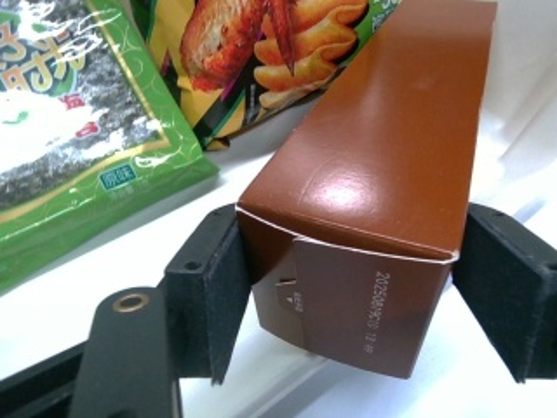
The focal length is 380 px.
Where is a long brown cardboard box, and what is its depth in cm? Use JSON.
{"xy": [369, 201], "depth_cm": 8.2}
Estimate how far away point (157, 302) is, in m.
0.067
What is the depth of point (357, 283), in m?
0.081
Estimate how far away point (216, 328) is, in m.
0.074
